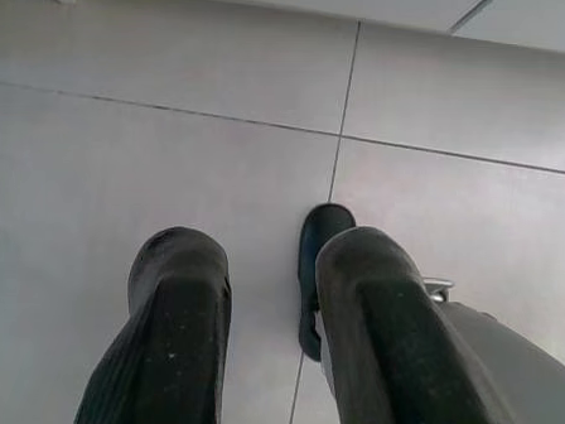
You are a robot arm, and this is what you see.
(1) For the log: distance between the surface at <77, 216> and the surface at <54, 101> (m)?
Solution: It comes to 0.142 meters.
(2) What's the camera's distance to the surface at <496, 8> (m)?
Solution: Maybe 0.486 meters.
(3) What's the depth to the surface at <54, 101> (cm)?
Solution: Somewhere near 60.7 centimeters.
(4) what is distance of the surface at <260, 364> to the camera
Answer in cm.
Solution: It's about 62.6 centimeters away.
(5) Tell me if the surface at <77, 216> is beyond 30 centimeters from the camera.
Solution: Yes.
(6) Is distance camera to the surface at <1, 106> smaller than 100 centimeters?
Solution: Yes.
